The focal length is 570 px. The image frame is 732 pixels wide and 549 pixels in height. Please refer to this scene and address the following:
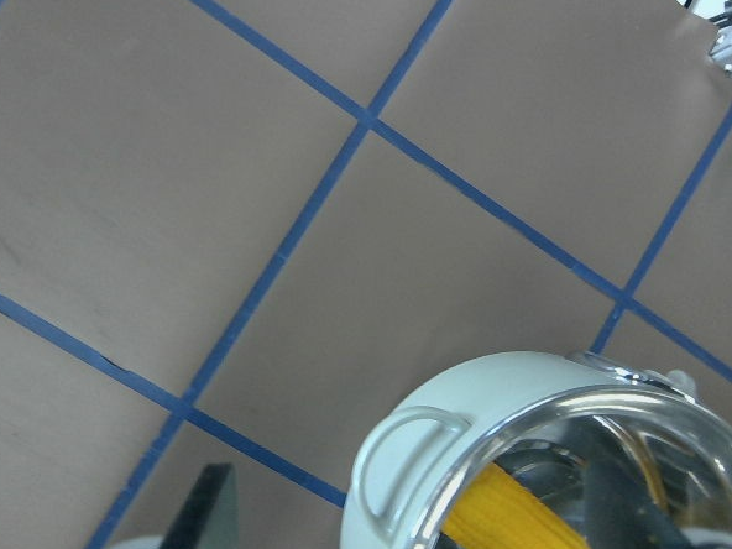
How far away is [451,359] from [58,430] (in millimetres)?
265

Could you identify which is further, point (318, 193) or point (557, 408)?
point (318, 193)

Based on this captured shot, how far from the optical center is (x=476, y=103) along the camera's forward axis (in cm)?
42.4

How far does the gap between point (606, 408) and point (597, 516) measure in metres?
0.179

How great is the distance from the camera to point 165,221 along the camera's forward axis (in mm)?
376

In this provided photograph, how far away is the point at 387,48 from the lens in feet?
1.347

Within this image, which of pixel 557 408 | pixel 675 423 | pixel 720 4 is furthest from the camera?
pixel 720 4

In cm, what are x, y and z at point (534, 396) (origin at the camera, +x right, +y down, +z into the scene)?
(8.4, 6.1, 28.8)

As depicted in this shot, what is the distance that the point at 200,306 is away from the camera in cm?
38.0

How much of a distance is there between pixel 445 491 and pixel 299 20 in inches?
12.54

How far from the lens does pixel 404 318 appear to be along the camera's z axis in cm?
41.0

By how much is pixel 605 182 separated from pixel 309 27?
252mm

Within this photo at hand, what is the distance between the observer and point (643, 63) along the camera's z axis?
455 millimetres

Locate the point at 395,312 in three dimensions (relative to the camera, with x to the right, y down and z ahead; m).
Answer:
(0.021, 0.027, 0.409)

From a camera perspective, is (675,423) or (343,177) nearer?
(675,423)

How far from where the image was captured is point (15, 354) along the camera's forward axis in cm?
35.6

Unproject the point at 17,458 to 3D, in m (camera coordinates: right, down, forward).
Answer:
(-0.217, 0.115, 0.356)

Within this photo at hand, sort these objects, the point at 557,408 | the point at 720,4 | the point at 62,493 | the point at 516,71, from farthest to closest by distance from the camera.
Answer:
1. the point at 720,4
2. the point at 516,71
3. the point at 62,493
4. the point at 557,408

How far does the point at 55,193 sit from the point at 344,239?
189mm

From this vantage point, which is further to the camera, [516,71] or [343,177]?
[516,71]

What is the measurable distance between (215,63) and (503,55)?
21.2 centimetres

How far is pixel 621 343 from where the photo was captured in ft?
1.469

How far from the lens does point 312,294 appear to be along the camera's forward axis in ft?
1.300
